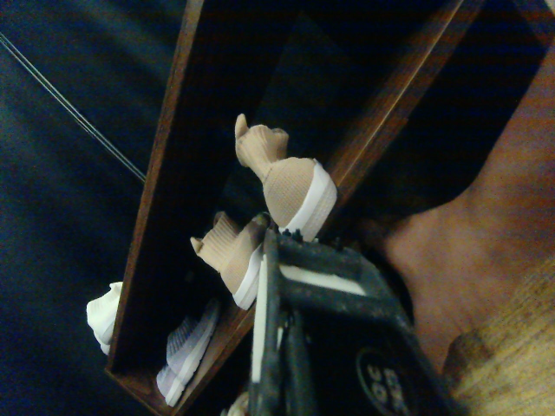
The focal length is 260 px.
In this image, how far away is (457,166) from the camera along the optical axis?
23.7 cm

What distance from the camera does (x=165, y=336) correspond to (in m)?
0.37

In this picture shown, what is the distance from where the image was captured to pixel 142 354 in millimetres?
370

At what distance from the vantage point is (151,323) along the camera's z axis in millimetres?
366
